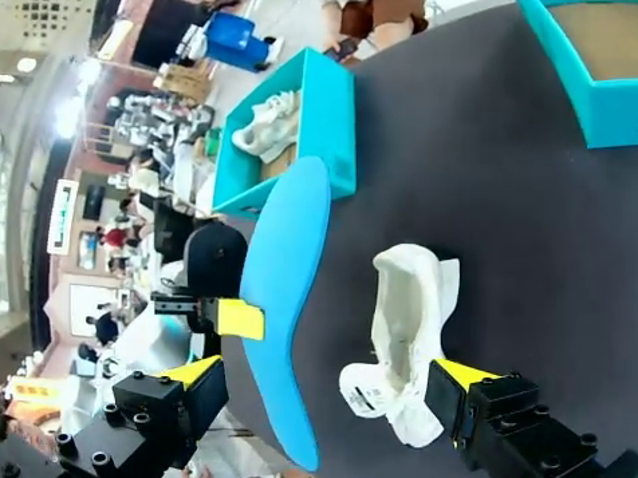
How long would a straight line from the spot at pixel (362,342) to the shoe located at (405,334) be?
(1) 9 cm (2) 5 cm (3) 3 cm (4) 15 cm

(4)

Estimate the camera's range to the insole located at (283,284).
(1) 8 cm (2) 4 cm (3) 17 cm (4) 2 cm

(3)

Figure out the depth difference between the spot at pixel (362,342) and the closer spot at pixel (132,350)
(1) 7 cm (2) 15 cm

(2)

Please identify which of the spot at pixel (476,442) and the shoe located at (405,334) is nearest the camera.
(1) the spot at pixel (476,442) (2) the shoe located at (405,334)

(1)

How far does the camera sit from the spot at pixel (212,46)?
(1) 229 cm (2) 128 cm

(1)

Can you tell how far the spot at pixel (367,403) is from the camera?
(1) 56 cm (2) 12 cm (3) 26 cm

(3)

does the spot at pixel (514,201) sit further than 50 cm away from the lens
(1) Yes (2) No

(2)

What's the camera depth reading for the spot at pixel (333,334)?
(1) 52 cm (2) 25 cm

(1)

